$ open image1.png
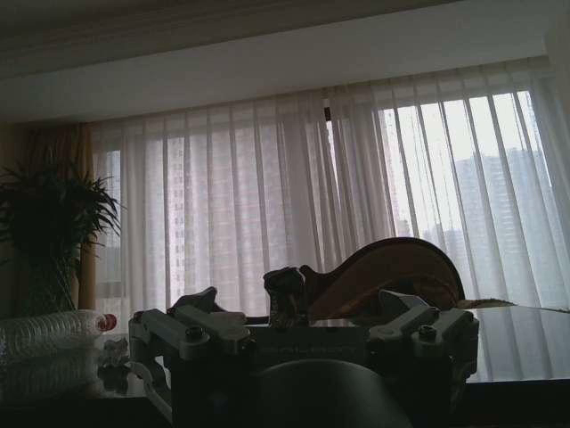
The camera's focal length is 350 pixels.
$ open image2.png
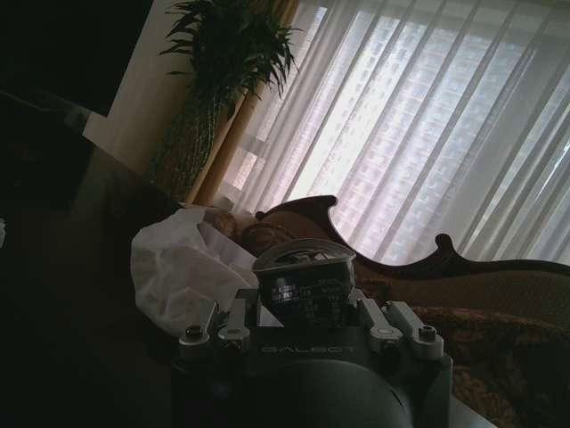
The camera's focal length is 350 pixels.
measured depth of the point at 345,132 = 2.38 m
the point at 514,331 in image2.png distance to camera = 1.13 m
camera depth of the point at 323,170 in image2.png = 2.42 m
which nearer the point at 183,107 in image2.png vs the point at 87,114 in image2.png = the point at 87,114 in image2.png
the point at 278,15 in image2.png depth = 2.55 m
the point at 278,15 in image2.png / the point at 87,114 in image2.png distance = 1.53 m
